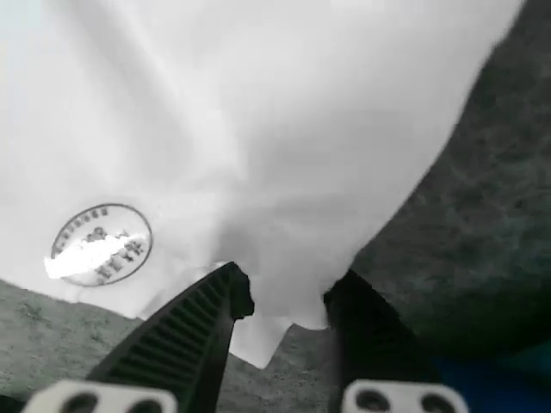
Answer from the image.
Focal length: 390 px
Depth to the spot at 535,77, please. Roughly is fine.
~0.07 m

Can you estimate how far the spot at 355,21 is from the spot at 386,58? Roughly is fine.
~0.01 m

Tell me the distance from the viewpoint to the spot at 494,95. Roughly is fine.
~0.08 m

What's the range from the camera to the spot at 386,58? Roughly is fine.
~0.08 m

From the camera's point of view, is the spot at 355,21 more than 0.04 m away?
yes

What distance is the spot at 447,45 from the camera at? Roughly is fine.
~0.07 m

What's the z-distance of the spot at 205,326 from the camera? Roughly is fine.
~0.10 m

